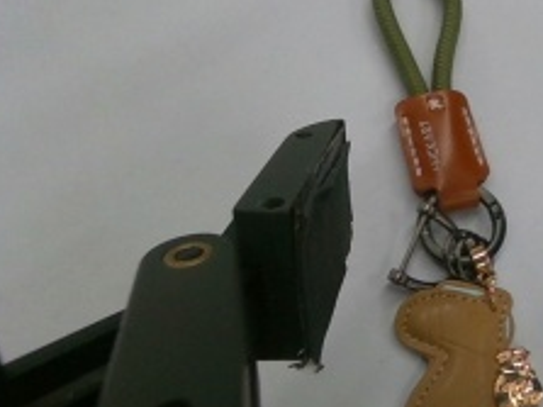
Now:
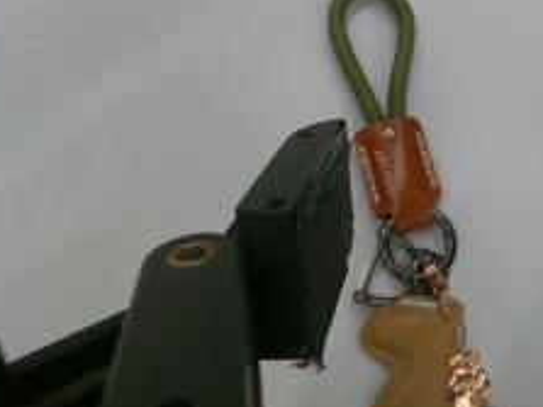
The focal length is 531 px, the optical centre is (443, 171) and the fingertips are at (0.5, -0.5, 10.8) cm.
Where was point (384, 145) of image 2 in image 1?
[430, 116]
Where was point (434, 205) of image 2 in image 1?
[481, 185]
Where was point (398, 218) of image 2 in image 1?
[441, 194]
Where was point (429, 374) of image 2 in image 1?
[473, 371]
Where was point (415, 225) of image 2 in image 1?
[459, 204]
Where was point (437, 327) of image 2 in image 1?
[482, 318]
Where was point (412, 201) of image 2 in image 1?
[457, 178]
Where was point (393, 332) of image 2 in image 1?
[432, 320]
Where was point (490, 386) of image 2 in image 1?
[541, 391]
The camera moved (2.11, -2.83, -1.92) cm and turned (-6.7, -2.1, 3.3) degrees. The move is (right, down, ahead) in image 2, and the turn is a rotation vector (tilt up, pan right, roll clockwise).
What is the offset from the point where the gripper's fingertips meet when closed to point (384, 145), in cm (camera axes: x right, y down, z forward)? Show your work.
Same point in image 1: (430, 116)
Lens distortion: small
With the camera's turn undone = (430, 116) rotated by (6.7, 2.1, -3.3) degrees = (444, 53)
Parallax in y = 53 - 145 = -92 px
Pixels from centre = 53 - 171 = -118 px
Depth = (focal length * move down - pixels from centre * move ahead) / parallax = (531 * (-2.83) - (-118) * (-1.92)) / (-92) = (-1502.73 - 226.56) / (-92) = -1729.29 / (-92) = 18.8 cm
Right of the camera = (x - centre x) * depth / focal length = (384 - 443) * 18.8 / 531 = -2.1 cm
Down from the camera = (y - centre y) * depth / focal length = (145 - 171) * 18.8 / 531 = -0.9 cm
Offset = (right, down, depth) - fingertips = (-2.1, -0.9, 18.8) - (0.5, -0.5, 10.8) = (-2.6, -0.4, 8.0) cm
Between the fingers? no
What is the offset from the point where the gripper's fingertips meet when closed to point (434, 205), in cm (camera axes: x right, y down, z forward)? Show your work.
Same point in image 1: (481, 185)
Lens distortion: small
With the camera's turn undone = (481, 185) rotated by (6.7, 2.1, -3.3) degrees = (500, 120)
Parallax in y = 120 - 205 = -85 px
Pixels from centre = 120 - 171 = -51 px
Depth = (focal length * move down - pixels from centre * move ahead) / parallax = (531 * (-2.83) - (-51) * (-1.92)) / (-85) = (-1502.73 - 97.92) / (-85) = -1600.65 / (-85) = 18.8 cm
Right of the camera = (x - centre x) * depth / focal length = (434 - 443) * 18.8 / 531 = -0.3 cm
Down from the camera = (y - centre y) * depth / focal length = (205 - 171) * 18.8 / 531 = 1.2 cm
Offset = (right, down, depth) - fingertips = (-0.3, 1.2, 18.8) - (0.5, -0.5, 10.8) = (-0.8, 1.7, 8.0) cm
Between the fingers? no
